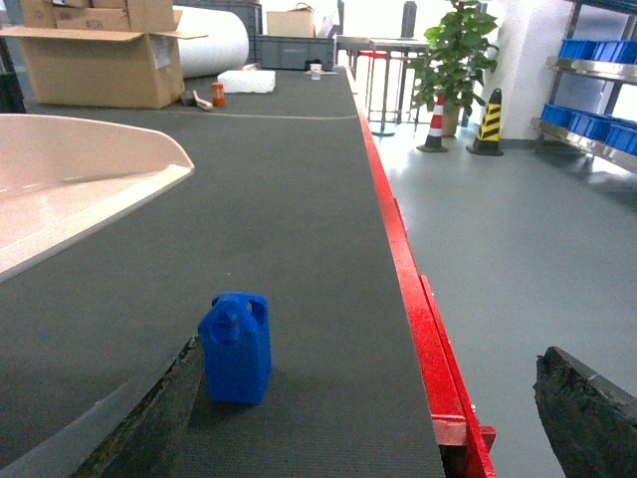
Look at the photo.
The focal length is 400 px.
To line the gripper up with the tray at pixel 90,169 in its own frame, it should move 21 centimetres left and 4 centimetres down.
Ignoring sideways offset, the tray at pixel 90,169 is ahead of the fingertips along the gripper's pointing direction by 24 centimetres.
